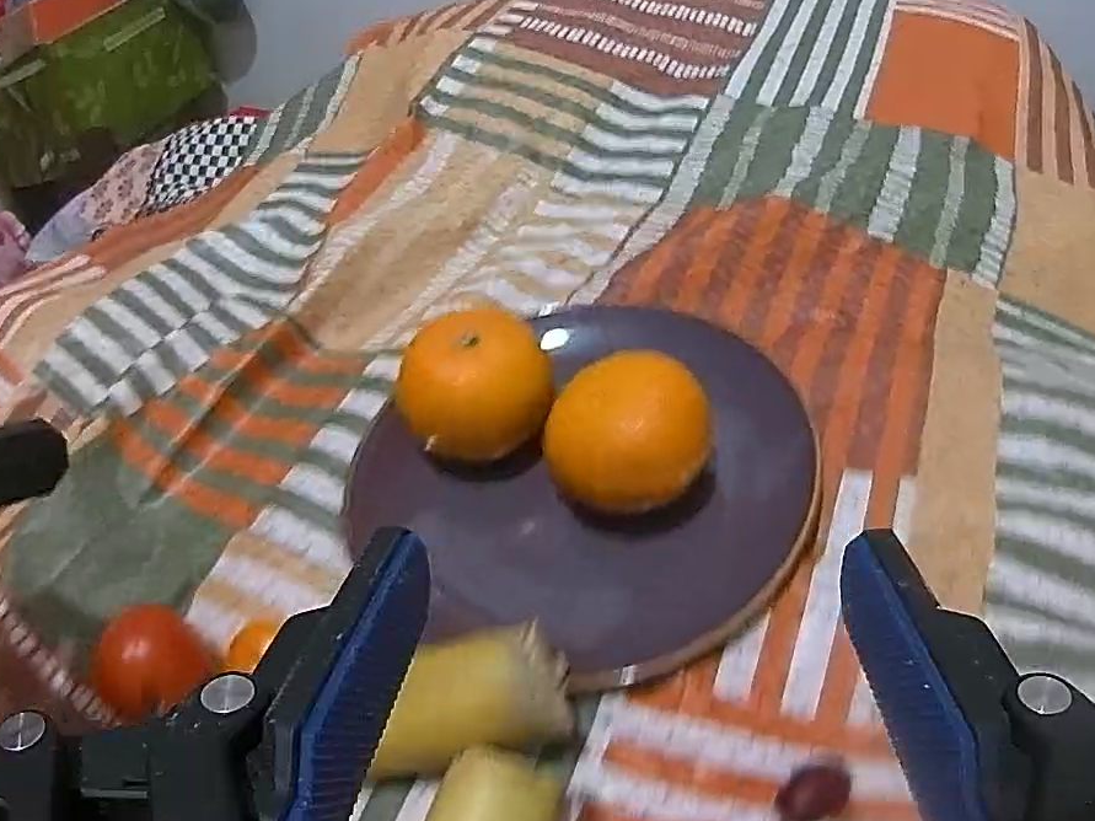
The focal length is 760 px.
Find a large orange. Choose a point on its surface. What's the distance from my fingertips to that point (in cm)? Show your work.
Where the fingertips would meet: at (636, 567), depth ≈ 12.9 cm
Large orange: at (471, 388), depth ≈ 29.7 cm
Forward = object depth − fingertip depth = 29.7 − 12.9 = 16.8 cm
Right of the fingertips ≈ -6.4 cm
Down from the fingertips ≈ -2.4 cm
Straight-line distance = √(forward² + right² + down²) = √(16.8² + (-6.4)² + (-2.4)²) = 18.1 cm
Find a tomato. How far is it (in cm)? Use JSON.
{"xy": [150, 660], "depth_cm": 21.3}
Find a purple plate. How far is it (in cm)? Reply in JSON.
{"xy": [649, 594], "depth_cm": 26.8}
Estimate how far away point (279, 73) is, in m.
1.537
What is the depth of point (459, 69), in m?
0.531
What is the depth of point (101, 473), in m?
0.309
